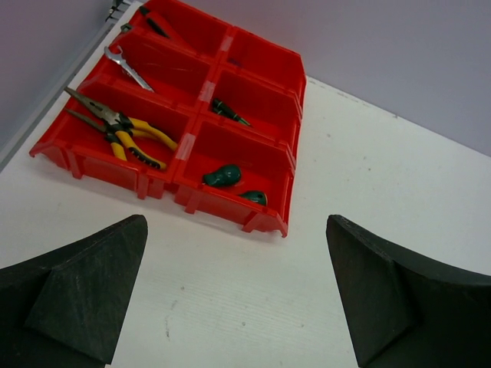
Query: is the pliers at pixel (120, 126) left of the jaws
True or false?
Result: True
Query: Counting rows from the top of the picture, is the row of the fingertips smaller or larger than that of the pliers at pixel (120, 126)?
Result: The row number is larger for the fingertips.
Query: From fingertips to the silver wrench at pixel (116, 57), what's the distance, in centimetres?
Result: The separation between the fingertips and the silver wrench at pixel (116, 57) measures 42.9 cm.
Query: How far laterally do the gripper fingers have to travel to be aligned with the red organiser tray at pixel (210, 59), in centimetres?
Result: The left/right displacement of the red organiser tray at pixel (210, 59) relative to the tool tip is 5.4 cm left.
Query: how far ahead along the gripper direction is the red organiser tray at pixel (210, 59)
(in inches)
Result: The fingertips would draw even with the red organiser tray at pixel (210, 59) after a forward move of 15.3 in.
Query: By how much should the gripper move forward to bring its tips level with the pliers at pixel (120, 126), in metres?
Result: The gripper's remaining advance to be level with the pliers at pixel (120, 126) is 0.237 m.
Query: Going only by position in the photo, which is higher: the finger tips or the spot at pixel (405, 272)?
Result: The finger tips are higher in the photo.
